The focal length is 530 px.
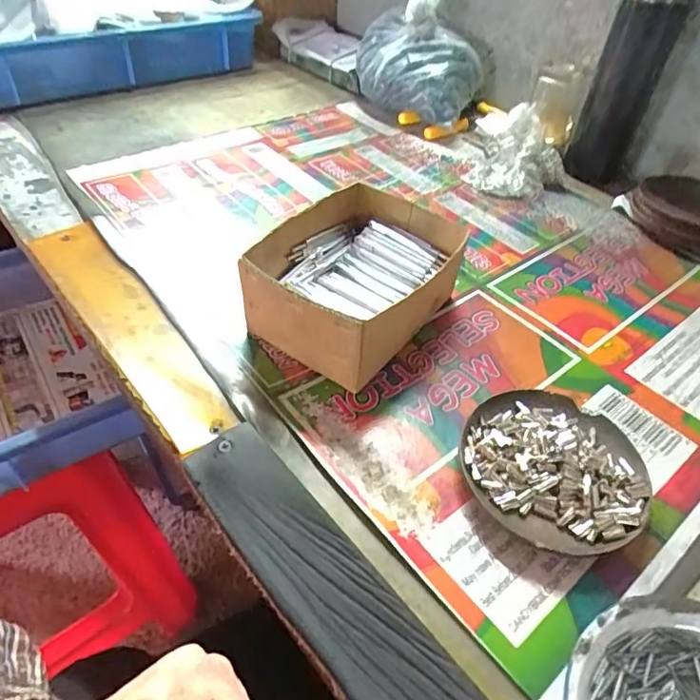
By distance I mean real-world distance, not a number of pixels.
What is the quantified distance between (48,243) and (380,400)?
0.341 m

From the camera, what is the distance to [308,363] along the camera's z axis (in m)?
0.399

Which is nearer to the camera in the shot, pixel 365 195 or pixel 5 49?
pixel 365 195

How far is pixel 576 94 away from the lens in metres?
0.623

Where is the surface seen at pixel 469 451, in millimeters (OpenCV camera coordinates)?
(76, 64, 337)

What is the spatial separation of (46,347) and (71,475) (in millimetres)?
183

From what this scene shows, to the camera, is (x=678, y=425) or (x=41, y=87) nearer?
(x=678, y=425)

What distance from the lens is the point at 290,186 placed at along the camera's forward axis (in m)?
0.588

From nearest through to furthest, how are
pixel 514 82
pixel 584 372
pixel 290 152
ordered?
pixel 584 372, pixel 290 152, pixel 514 82

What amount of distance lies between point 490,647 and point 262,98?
2.340 feet

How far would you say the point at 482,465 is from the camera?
1.075 ft

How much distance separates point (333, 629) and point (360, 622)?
0.56 inches

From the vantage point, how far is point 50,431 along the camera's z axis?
455 mm

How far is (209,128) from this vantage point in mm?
662

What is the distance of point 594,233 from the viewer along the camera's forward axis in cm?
55.5

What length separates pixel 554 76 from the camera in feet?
2.041

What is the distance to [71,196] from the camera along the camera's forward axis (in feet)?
1.786

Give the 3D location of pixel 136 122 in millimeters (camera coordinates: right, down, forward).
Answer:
(-270, -288, 669)

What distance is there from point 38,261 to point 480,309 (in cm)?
39.7

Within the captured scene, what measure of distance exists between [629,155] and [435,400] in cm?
45.1

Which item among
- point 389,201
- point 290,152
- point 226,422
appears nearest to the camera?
point 226,422

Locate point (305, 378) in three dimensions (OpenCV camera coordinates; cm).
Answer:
(-3.3, 2.1, 39.0)

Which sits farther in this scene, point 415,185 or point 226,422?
point 415,185
